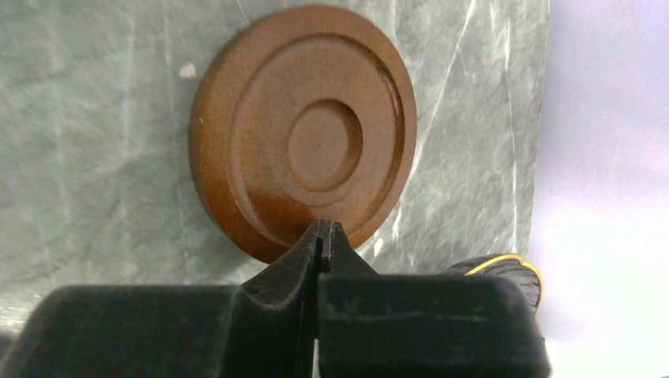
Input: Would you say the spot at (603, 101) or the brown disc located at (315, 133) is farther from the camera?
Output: Farther: the spot at (603, 101)
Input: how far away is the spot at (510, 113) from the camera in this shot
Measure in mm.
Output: Somewhere near 256 millimeters.
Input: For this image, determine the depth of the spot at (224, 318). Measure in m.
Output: Around 0.032 meters.
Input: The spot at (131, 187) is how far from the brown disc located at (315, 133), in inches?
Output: It comes to 2.8 inches.
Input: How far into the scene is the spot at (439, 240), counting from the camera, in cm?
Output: About 23.8 centimeters from the camera.
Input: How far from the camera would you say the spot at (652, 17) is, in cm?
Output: Roughly 25.4 centimeters.
